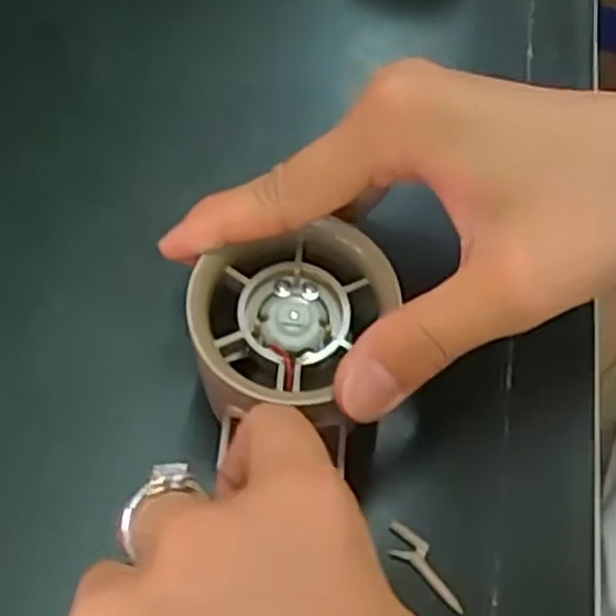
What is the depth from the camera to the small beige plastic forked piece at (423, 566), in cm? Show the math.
Edge pixels: (392, 521), (462, 615)
Physical size parallel to the image plane ≈ 3.4 cm
Size in pixels = √((462 − 392)² + (615 − 521)²) = 117 px
Focal length ≈ 750 px
Depth = focal length × physical size ÷ size in pixels = 750 × 3.4 ÷ 117 = 21.8 cm
